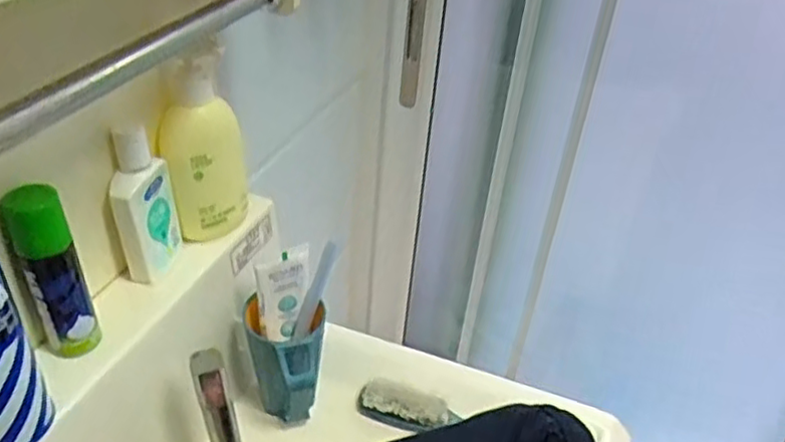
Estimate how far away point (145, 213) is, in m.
0.519
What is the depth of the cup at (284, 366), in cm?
61.7
